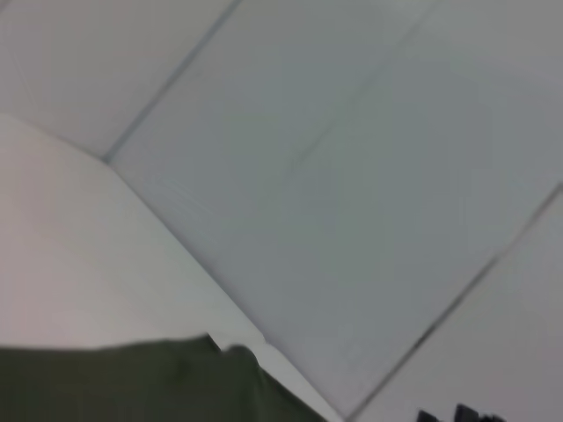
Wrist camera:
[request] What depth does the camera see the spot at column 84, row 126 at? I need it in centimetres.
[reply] ~114.1 centimetres
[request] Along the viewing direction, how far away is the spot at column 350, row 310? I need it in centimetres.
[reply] ~91.3 centimetres
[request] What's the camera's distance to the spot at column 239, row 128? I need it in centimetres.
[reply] ~112.4 centimetres
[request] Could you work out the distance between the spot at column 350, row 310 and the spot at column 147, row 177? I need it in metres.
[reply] ~0.551 metres
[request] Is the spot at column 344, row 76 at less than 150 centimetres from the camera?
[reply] Yes
